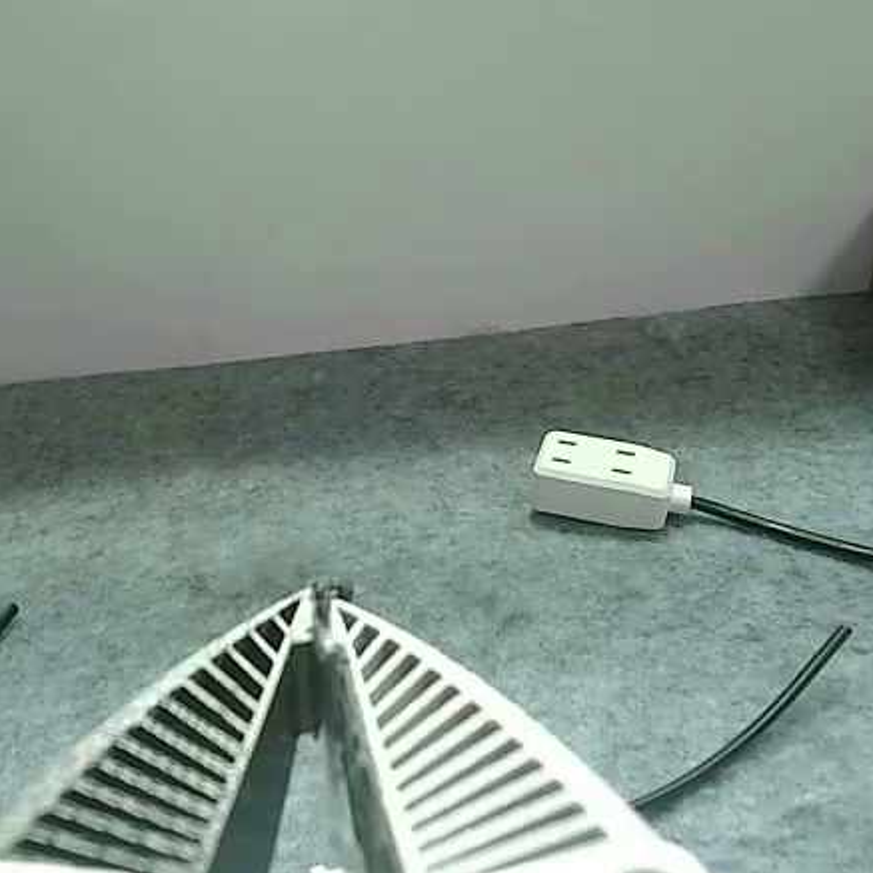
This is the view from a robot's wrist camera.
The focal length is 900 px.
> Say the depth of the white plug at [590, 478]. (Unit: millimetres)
That's 324 mm.
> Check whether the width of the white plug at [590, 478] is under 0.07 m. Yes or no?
yes
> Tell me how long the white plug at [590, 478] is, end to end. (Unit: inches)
2.2 in.
